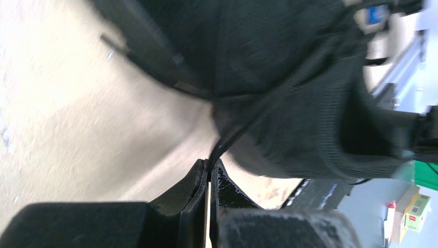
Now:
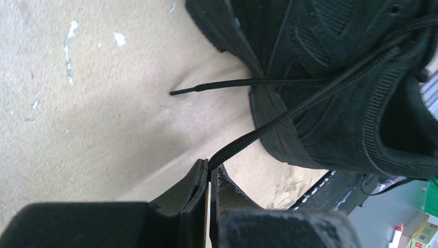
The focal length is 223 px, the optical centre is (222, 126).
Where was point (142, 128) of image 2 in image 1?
[101, 176]
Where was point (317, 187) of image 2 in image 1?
[301, 188]
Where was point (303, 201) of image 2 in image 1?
[288, 204]
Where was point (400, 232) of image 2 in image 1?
[393, 209]
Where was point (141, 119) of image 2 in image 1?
[98, 167]
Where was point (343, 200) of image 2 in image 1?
[330, 194]
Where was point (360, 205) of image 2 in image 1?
[348, 194]
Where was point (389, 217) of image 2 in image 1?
[380, 197]
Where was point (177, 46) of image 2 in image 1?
[123, 89]
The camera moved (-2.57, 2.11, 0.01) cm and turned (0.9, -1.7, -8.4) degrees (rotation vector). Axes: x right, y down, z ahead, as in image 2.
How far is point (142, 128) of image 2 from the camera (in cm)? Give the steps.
Same point in image 1: (101, 176)
Lens distortion: small
Corrected for the turn = (101, 176) rotated by (-0.9, 1.7, 8.4) degrees = (103, 161)
Parallax in x = 103 - 142 = -39 px
Pixels from centre = 103 - 222 = -119 px
Depth = (focal length * move right - pixels from centre * move ahead) / parallax = (223 * (-2.57) - (-119) * 0.01) / (-39) = (-573.11 - (-1.19)) / (-39) = -571.92 / (-39) = 14.7 cm
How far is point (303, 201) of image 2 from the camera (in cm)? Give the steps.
Same point in image 1: (288, 204)
Lens distortion: small
Corrected for the turn = (288, 204) rotated by (-0.9, 1.7, 8.4) degrees = (283, 218)
Parallax in x = 283 - 303 = -20 px
Pixels from centre = 283 - 222 = 61 px
Depth = (focal length * move right - pixels from centre * move ahead) / parallax = (223 * (-2.57) - 61 * 0.01) / (-20) = (-573.11 - 0.61) / (-20) = -573.72 / (-20) = 28.7 cm
